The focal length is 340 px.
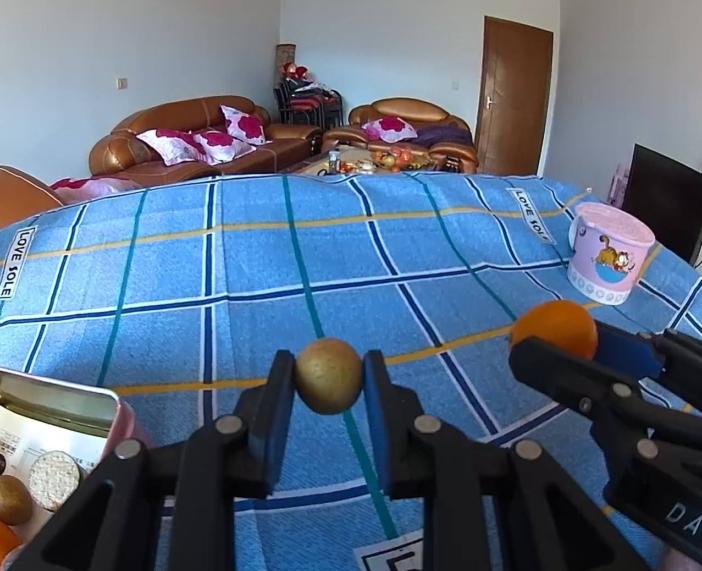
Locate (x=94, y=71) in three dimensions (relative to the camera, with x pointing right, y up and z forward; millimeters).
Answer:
(-1796, 1523, 1485)

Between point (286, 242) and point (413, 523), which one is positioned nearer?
point (413, 523)

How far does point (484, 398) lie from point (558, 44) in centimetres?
459.9

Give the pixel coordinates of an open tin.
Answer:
[39,395]

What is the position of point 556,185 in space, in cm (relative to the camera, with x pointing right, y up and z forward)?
(32.3, 15.2, 43.8)

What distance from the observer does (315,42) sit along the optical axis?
3462 millimetres

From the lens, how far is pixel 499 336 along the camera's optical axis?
0.24 meters

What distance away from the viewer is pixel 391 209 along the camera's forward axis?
0.34 metres

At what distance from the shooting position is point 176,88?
2.31 metres

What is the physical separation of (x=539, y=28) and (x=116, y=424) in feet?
15.44

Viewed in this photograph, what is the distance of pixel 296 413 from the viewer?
177mm

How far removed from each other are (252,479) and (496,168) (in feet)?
14.55

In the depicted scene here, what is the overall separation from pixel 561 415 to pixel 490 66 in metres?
4.31

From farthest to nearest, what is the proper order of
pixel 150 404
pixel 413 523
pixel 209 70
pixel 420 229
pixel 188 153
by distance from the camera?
pixel 209 70, pixel 188 153, pixel 420 229, pixel 150 404, pixel 413 523

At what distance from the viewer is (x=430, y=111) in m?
3.30

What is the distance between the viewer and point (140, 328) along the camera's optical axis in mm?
212

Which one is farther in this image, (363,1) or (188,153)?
(363,1)

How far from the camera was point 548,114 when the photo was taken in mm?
3247

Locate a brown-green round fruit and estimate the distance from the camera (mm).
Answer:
(329, 376), 108 mm
